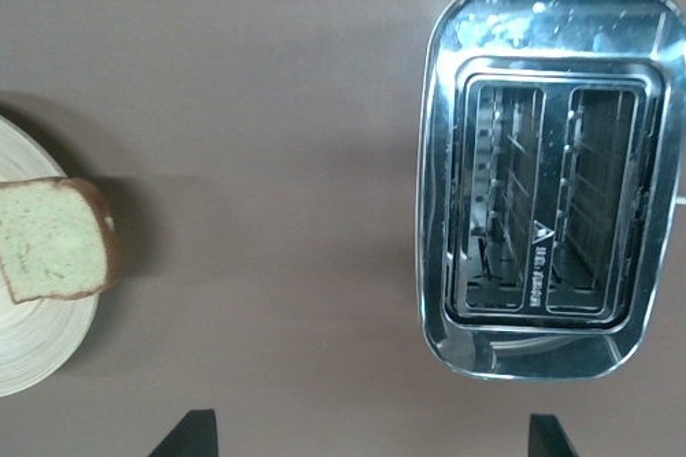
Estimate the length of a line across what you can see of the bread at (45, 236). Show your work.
True size ~ 11.8 cm
Opposite edges: (41, 180), (51, 297)
Size in pixels = sqrt((51 - 41)**2 + (297 - 180)**2) = 117 px
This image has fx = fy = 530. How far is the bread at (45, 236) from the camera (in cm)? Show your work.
Distance = focal length * true size / size in pixels = 530 * 11.8 / 117 = 53.5 cm
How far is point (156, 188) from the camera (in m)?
0.519
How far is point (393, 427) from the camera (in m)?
0.586
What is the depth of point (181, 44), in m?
0.477
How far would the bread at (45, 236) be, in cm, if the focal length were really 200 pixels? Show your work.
Distance = focal length * true size / size in pixels = 200 * 11.8 / 117 = 20.2 cm
